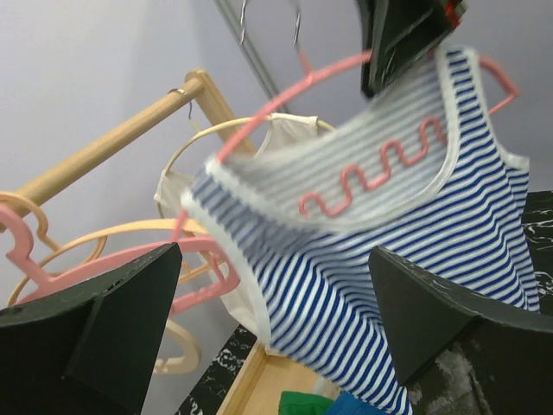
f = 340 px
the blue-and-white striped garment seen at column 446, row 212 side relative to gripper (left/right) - right
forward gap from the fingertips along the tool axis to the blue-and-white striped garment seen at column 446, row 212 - 12.5 centimetres
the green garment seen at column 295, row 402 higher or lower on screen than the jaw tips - lower
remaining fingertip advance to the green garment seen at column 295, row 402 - 2.5 centimetres
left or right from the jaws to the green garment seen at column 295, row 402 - right
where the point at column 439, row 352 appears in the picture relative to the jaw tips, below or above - below
